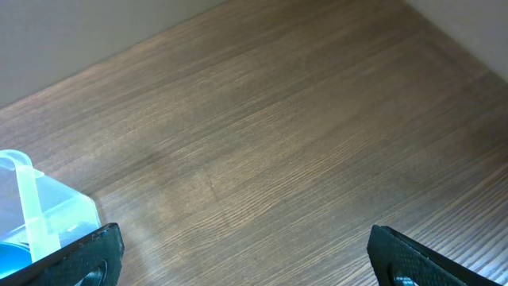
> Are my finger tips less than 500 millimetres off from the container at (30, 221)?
yep
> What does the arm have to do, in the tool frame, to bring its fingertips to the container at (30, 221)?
left: 198 millimetres / down: 87 millimetres / forward: 104 millimetres
